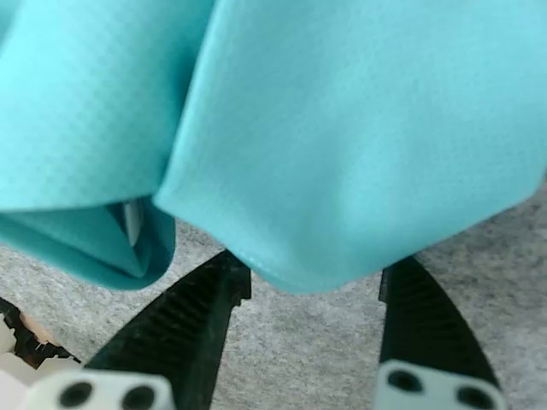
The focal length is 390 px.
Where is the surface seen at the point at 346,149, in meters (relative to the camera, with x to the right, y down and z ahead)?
(0.016, -0.010, 0.080)

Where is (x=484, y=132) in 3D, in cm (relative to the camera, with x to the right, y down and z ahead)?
(4.1, -1.3, 7.4)

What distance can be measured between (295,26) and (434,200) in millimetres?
46

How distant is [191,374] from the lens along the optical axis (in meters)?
0.077

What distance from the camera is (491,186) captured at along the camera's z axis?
0.078m

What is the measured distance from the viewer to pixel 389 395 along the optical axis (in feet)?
0.224

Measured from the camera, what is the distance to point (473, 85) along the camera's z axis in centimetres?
7.4

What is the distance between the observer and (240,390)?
204 millimetres

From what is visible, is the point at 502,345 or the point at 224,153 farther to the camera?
the point at 502,345

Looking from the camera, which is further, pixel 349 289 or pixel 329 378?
pixel 329 378

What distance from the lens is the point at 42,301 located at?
8.33 inches

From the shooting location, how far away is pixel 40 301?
21.1 cm

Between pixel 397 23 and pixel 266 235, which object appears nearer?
pixel 397 23

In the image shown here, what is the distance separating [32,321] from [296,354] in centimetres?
16.5

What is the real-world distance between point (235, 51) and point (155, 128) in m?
0.018

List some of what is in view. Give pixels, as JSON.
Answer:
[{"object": "teal shirt", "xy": [342, 137]}]

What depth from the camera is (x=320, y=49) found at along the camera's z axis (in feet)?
0.233

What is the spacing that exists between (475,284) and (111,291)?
0.498 feet
